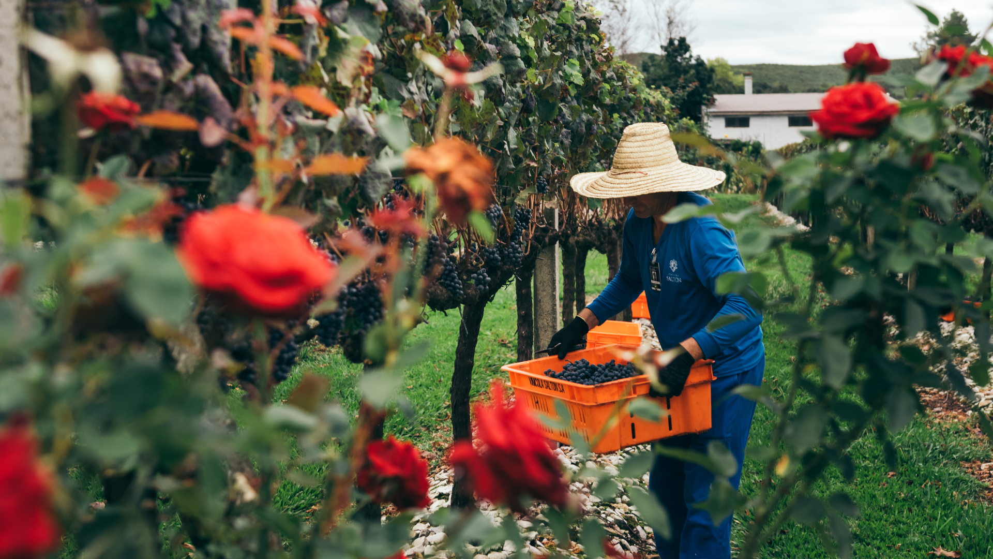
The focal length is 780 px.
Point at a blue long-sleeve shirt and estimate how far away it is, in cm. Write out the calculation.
Location: (687, 288)
Edge pixels: (628, 214), (755, 365)
Apparent size = sqrt((755 - 628)^2 + (365 - 214)^2) = 197 px
Actual size: about 52.0 cm
Distance from the camera = focal length * actual size / apparent size = 780 * 52.0 / 197 = 205.9 cm
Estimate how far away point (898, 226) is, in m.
1.026
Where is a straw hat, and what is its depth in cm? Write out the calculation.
Location: (645, 166)
Edge pixels: (571, 180), (720, 172)
Apparent size = sqrt((720 - 571)^2 + (180 - 172)^2) = 149 px
Actual size: about 40.6 cm
Distance from the camera = focal length * actual size / apparent size = 780 * 40.6 / 149 = 212.5 cm
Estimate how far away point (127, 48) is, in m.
0.990
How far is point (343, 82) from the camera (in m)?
1.216
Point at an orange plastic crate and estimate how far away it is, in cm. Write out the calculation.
Location: (608, 397)
Edge pixels: (510, 385), (709, 413)
Apparent size = sqrt((709 - 510)^2 + (413 - 385)^2) = 201 px
Actual size: about 50.1 cm
Distance from the camera = focal length * actual size / apparent size = 780 * 50.1 / 201 = 194.4 cm
